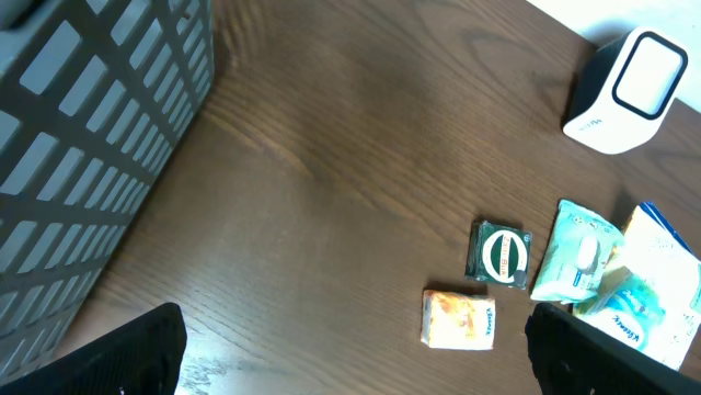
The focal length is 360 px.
Measure the gap from the fingertips to the green box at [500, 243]. Round it. Write numbers in words.
Thirty-three centimetres

How far does the packet at [585, 237] sit to either side of the jaws? Round it. Write numbers in words.
Right by twenty-six centimetres

how far do I still have to push forward to be even with the packet at [585, 237]
Round it. Write numbers in words.
Twenty-seven centimetres

